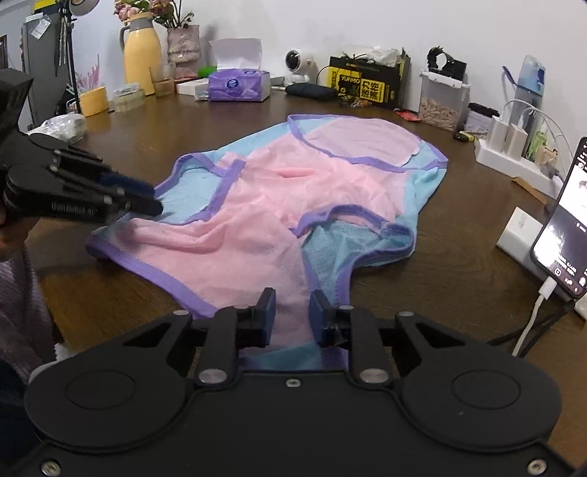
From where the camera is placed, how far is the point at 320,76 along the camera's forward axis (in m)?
0.701

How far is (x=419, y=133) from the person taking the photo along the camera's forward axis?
474 mm

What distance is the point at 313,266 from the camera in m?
0.181

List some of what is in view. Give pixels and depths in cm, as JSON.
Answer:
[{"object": "table", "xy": [458, 264], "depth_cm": 20.0}]

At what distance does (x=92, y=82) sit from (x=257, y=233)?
2.371 meters

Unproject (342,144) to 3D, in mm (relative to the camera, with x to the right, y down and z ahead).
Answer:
(71, -122, 373)

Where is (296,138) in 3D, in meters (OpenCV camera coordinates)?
(0.006, -0.130, 0.378)

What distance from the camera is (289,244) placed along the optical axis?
19.0cm

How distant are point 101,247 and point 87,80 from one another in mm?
2386

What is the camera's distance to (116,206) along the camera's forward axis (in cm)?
16.4

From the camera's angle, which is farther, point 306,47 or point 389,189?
point 306,47

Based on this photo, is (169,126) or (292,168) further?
(169,126)

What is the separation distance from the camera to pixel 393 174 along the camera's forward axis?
12.04 inches

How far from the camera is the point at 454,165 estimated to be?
0.364 m

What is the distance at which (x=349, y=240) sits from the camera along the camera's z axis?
0.661 feet

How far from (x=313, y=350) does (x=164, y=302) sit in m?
0.105

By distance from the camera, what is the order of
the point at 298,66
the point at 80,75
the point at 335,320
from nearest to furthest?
1. the point at 335,320
2. the point at 298,66
3. the point at 80,75

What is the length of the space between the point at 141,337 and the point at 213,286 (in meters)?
0.094
